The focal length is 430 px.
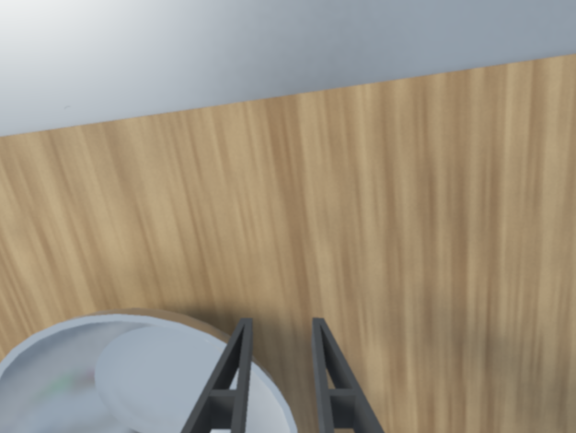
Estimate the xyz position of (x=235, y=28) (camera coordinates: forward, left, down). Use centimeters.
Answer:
(16.3, 2.0, -7.1)

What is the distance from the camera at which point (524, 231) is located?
18.8 cm

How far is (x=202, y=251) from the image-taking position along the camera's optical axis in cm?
19.4

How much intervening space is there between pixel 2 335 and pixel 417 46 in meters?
0.232

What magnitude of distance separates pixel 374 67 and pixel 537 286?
0.408ft

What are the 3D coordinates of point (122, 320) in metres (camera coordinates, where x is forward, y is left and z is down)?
(0.160, 0.061, 0.038)

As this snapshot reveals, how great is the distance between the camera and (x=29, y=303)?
0.206 m

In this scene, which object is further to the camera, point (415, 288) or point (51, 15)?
point (415, 288)

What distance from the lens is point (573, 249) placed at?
7.51 inches

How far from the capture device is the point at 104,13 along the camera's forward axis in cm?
16.2

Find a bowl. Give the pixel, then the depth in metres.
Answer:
(122, 380), 0.217 metres

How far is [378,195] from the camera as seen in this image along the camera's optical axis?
18.3 centimetres

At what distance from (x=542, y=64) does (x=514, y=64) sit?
1.0 centimetres

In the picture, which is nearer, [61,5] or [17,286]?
[61,5]

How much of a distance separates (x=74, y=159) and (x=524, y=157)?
0.185 metres

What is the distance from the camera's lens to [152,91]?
6.78 inches

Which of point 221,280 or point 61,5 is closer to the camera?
point 61,5

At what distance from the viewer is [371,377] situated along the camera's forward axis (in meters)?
0.218
